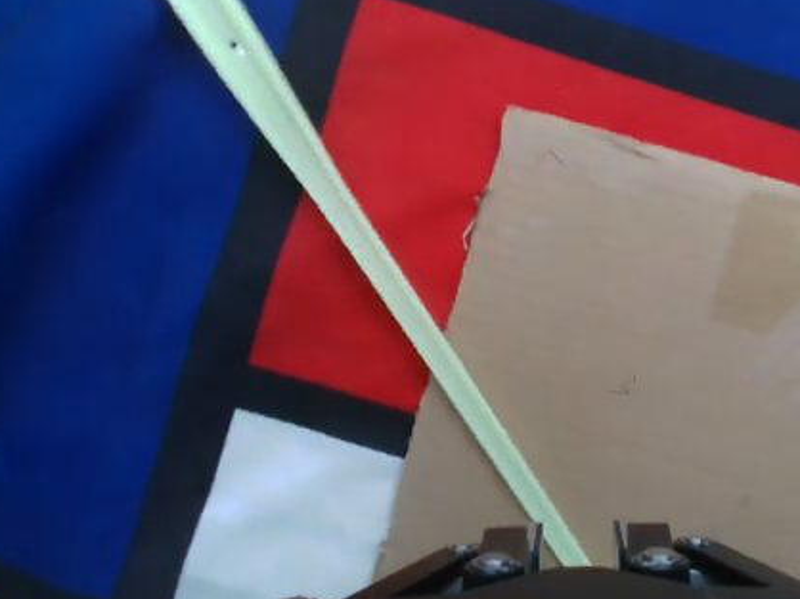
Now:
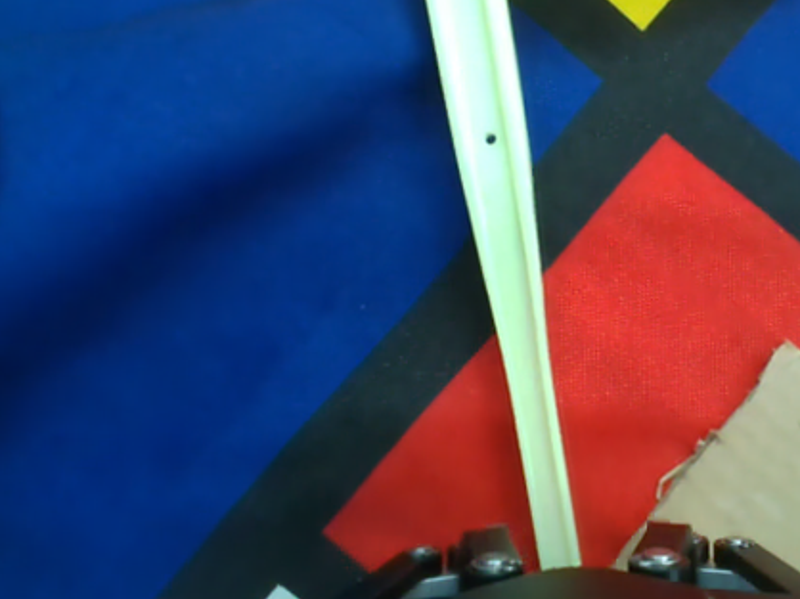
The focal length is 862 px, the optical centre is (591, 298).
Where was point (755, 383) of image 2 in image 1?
[498, 143]
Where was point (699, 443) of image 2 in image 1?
[476, 199]
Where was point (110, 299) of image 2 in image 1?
[29, 266]
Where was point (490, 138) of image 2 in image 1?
[232, 44]
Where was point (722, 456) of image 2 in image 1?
[496, 202]
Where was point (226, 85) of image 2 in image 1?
[39, 82]
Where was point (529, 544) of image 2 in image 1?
[390, 314]
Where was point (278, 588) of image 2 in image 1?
[236, 413]
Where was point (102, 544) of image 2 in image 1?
[103, 431]
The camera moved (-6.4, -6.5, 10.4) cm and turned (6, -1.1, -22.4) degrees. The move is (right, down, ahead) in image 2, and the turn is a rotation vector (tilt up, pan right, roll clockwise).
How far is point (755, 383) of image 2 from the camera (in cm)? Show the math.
Match in image 1: (498, 143)
Lens distortion: small
With the camera's turn undone = (498, 143) rotated by (-6, 1.1, 22.4) degrees = (563, 213)
Parallax in x = 563 − 755 = -192 px
Pixels from centre = 563 − 591 = -28 px
Depth = (focal length × move right − pixels from centre × move ahead) / parallax = (862 × (-6.4) − (-28) × 10.4) / (-192) = (-5516.8 − (-291.2)) / (-192) = -5225.6 / (-192) = 27.2 cm
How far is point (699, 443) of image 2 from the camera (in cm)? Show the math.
Match in image 1: (476, 199)
Lens distortion: small
With the camera's turn undone = (476, 199) rotated by (-6, 1.1, 22.4) degrees = (522, 255)
Parallax in y = 255 − 443 = -188 px
Pixels from centre = 255 − 298 = -43 px
Depth = (focal length × move down − pixels from centre × move ahead) / parallax = (862 × (-6.5) − (-43) × 10.4) / (-188) = (-5603 − (-447.2)) / (-188) = -5155.8 / (-188) = 27.4 cm
